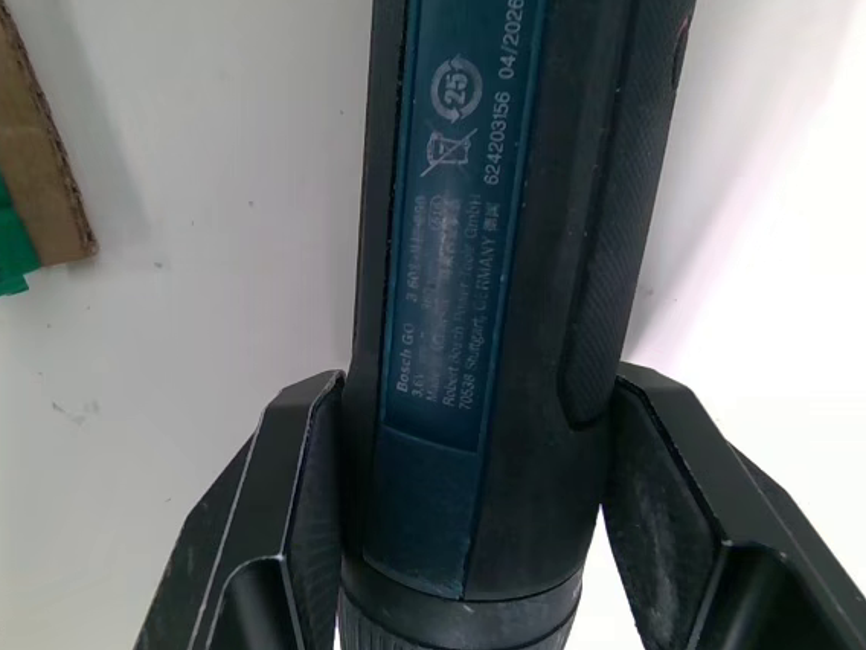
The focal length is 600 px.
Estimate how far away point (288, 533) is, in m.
0.062
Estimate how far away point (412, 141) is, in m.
0.066
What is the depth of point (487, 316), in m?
0.069
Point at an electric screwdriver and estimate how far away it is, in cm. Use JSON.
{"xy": [522, 95], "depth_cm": 6.2}
